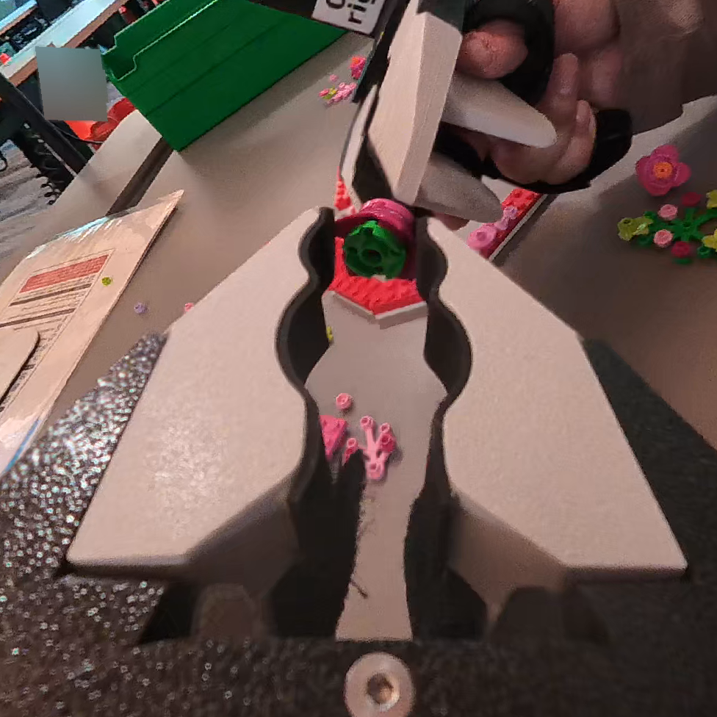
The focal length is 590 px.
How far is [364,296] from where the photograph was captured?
0.31 metres

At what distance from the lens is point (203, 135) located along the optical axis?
2.021 feet

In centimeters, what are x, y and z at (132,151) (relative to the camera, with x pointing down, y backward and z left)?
(-25.6, -69.8, 27.5)

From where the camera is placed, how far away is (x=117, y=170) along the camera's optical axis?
0.68 m

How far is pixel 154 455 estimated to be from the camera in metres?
0.08

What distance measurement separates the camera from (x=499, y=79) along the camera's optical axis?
0.634ft

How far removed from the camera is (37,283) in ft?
1.82

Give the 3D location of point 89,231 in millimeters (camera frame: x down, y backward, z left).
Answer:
(-130, -579, 266)

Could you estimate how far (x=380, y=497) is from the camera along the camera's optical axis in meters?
0.25

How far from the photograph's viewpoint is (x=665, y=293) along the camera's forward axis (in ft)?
0.78

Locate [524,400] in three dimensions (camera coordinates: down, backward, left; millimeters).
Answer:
(5, -84, -23)

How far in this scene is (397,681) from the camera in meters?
0.06
